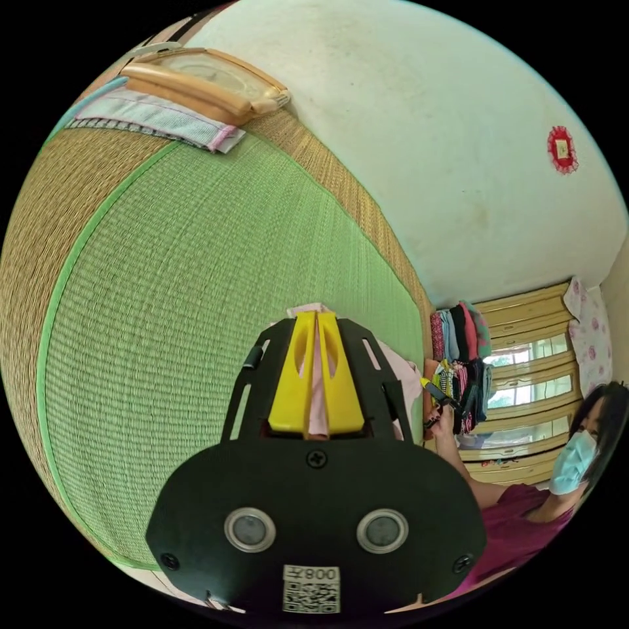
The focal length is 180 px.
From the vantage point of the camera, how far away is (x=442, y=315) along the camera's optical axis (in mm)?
1635

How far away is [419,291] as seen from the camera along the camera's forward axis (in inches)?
56.80

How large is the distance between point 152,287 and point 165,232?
0.274 ft

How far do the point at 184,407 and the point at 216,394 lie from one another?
1.92 inches

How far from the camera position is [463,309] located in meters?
1.49

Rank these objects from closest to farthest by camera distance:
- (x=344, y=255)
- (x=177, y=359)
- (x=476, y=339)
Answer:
1. (x=177, y=359)
2. (x=344, y=255)
3. (x=476, y=339)

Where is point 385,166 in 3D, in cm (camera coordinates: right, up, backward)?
(34.4, 76.5, -69.3)

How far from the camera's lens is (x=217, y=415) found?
212mm

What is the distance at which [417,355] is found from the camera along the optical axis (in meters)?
1.05

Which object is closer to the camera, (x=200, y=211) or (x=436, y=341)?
(x=200, y=211)

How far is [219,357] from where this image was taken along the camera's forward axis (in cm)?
23.5

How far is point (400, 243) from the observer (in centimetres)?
120.0

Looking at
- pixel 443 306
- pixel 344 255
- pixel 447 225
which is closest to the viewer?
pixel 344 255

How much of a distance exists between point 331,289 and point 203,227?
0.32 metres

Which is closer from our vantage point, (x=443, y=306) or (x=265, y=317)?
(x=265, y=317)

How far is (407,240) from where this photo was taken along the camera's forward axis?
3.881 feet

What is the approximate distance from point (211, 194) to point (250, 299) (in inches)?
8.00

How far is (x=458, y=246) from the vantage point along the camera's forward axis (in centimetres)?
111.0

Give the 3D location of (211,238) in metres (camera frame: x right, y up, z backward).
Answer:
(-0.165, 0.127, -0.247)

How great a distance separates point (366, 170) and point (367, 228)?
0.35 metres

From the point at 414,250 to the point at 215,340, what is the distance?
148.1 cm

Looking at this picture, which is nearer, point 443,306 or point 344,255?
point 344,255

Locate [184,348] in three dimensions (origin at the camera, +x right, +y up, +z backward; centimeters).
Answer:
(-17.0, -3.7, -20.0)
